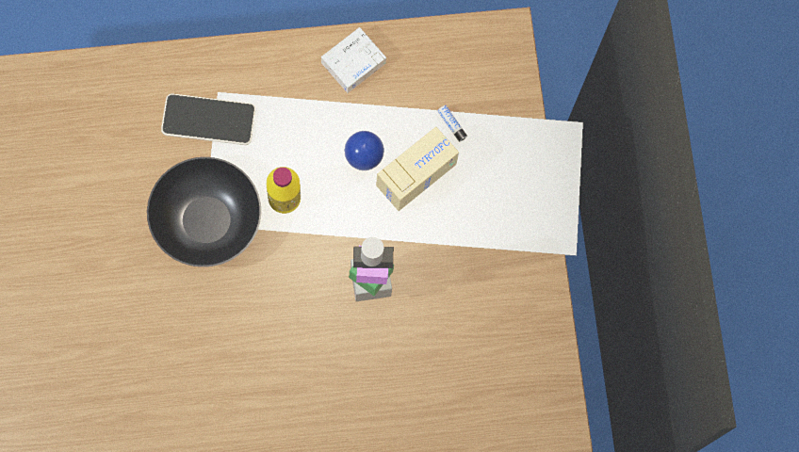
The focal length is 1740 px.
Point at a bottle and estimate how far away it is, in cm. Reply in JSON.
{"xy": [284, 189], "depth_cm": 278.2}
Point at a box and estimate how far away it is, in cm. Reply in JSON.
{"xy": [353, 59], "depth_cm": 292.4}
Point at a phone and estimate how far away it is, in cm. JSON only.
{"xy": [208, 119], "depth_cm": 291.1}
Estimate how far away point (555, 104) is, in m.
3.71
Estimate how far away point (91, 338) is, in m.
2.82
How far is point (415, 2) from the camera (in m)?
3.75
